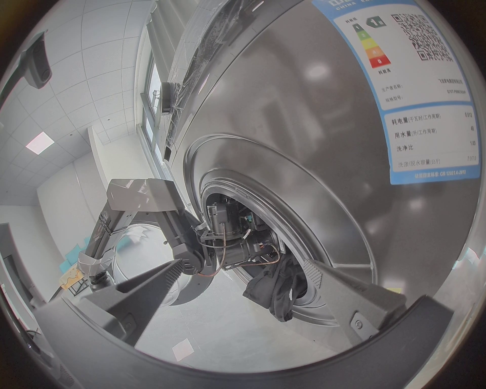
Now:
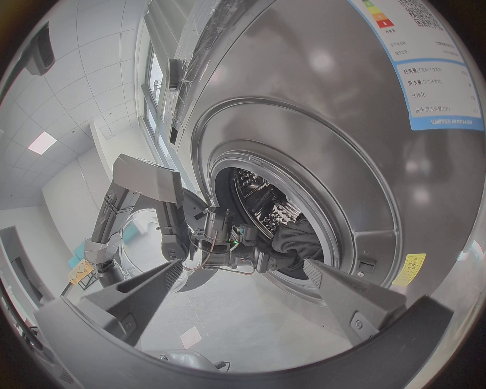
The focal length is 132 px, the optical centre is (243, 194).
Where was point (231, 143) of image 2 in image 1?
[219, 171]
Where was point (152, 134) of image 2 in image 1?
[149, 142]
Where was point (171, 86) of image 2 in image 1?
[164, 110]
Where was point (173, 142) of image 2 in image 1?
[167, 159]
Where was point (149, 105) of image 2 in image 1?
[147, 114]
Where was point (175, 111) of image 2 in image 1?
[168, 133]
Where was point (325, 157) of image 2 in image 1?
[304, 197]
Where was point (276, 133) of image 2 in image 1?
[259, 170]
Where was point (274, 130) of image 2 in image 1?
[257, 167]
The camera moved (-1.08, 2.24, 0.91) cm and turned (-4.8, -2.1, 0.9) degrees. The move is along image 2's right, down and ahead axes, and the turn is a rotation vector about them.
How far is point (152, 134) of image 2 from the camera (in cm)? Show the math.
Match in image 1: (149, 142)
Lens distortion: too large to triangulate
Depth ~ 297.8 cm
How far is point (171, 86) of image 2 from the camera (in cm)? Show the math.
Match in image 1: (164, 110)
Lens distortion: too large to triangulate
Depth ~ 15.9 cm
